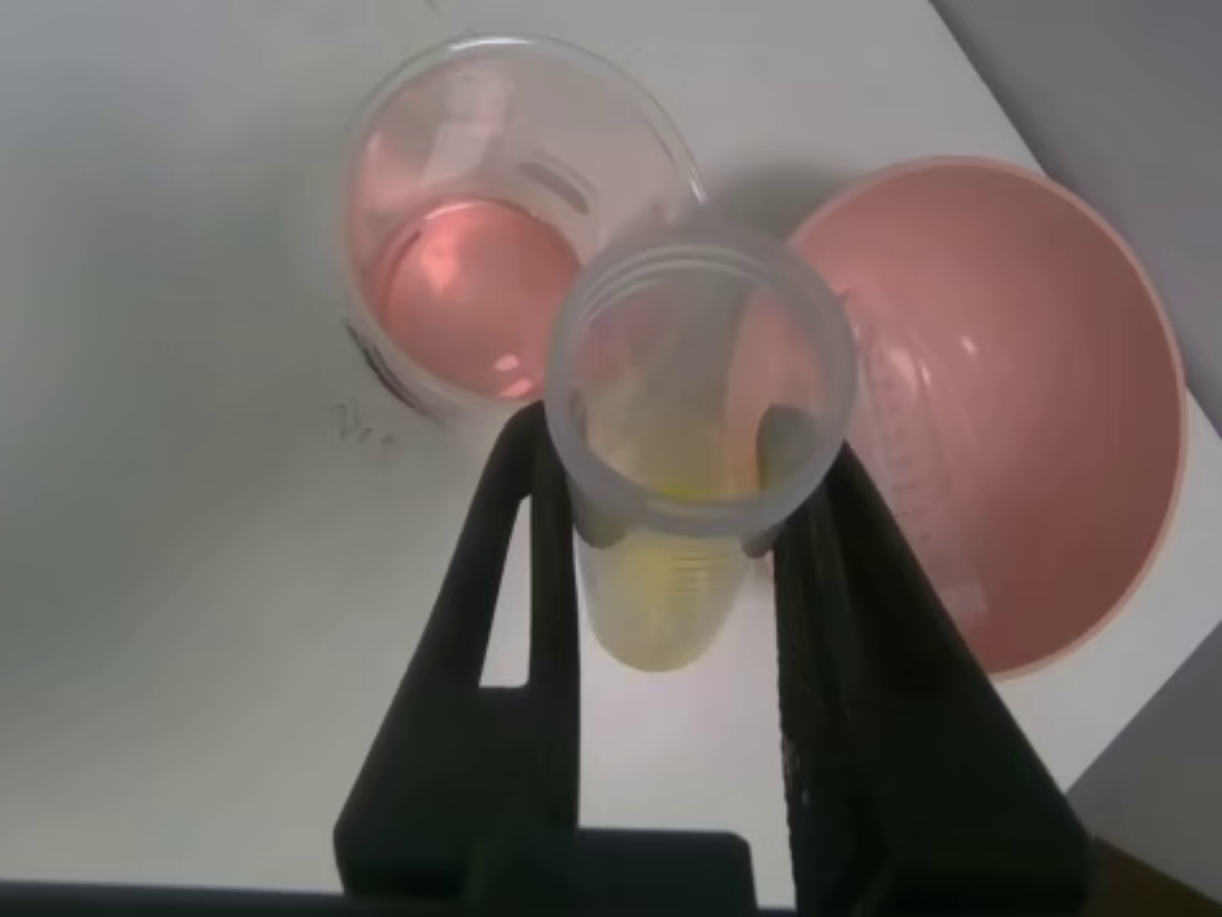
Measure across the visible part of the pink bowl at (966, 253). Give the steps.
Actual size ≈ 14.3 cm
Opposite edges: (928, 162), (1119, 601)
Size in the image = sqrt((1119 - 928)^2 + (601 - 162)^2) = 479 px
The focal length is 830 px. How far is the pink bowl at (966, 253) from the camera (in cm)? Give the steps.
Distance = focal length * actual size / size in the image = 830 * 14.3 / 479 = 24.8 cm
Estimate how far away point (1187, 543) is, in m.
0.35
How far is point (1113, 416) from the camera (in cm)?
26.8
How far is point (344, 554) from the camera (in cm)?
26.6
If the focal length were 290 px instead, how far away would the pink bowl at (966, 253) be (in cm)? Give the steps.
Distance = focal length * actual size / size in the image = 290 * 14.3 / 479 = 8.7 cm
